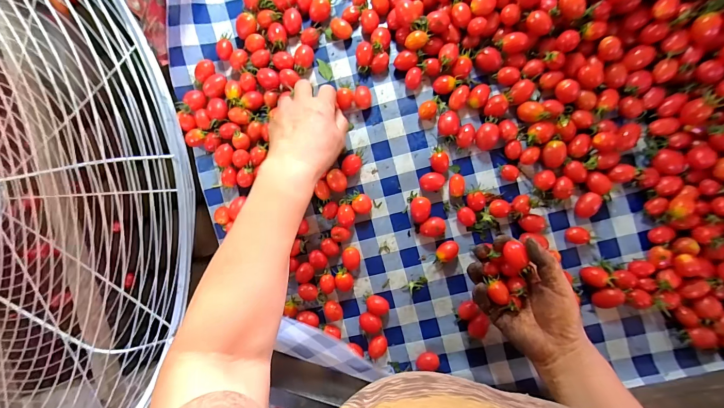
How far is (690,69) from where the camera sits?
1.194ft

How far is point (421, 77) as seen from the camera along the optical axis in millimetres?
410

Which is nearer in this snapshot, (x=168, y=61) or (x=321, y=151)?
(x=321, y=151)

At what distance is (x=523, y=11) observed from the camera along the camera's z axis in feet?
1.234

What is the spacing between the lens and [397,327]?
42.3 cm

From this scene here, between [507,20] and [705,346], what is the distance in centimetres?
46.0

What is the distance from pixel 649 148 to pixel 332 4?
44.5cm

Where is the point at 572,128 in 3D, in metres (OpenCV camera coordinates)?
(0.255, -0.091, 0.381)

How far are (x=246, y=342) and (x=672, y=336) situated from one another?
490 mm

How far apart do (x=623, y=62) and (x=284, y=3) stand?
0.438m

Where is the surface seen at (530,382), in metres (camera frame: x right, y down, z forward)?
(0.207, 0.219, 0.385)

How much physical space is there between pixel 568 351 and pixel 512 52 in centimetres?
34.3

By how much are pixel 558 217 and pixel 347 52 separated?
14.19 inches

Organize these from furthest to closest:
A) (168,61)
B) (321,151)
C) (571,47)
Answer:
(168,61), (571,47), (321,151)

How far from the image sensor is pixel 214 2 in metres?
0.436

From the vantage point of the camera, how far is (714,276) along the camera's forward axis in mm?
359

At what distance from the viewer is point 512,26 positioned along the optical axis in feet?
1.279

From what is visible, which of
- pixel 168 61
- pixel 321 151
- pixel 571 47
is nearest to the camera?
pixel 321 151

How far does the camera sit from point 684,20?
13.80 inches

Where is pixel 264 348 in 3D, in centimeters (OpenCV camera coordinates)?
(-8.7, 12.9, 28.0)

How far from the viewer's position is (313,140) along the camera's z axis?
1.102 feet

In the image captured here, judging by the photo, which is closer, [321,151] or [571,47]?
[321,151]

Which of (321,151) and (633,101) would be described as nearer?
(321,151)
